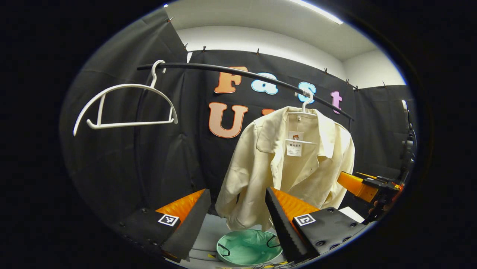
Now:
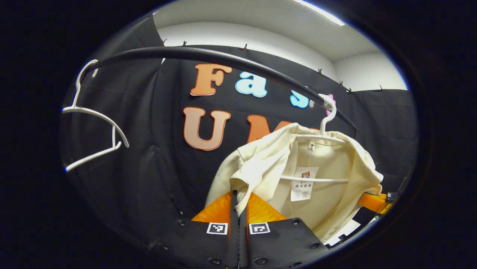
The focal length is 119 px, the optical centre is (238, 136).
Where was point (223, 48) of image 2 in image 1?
[238, 52]
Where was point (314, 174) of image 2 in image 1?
[301, 137]
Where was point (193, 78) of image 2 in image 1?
[216, 79]
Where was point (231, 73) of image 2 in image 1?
[247, 75]
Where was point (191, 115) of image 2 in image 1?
[215, 109]
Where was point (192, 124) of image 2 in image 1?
[216, 116]
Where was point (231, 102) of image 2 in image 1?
[248, 98]
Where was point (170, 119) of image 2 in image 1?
[196, 113]
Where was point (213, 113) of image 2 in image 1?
[233, 107]
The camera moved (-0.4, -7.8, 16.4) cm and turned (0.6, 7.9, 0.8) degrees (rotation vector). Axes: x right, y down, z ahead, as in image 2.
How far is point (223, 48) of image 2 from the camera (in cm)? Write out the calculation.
In image 1: (238, 52)
Lens distortion: too large to triangulate
Estimated depth ≈ 74.5 cm
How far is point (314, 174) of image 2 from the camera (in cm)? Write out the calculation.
In image 1: (301, 137)
Lens distortion: too large to triangulate
Estimated depth ≈ 19.2 cm
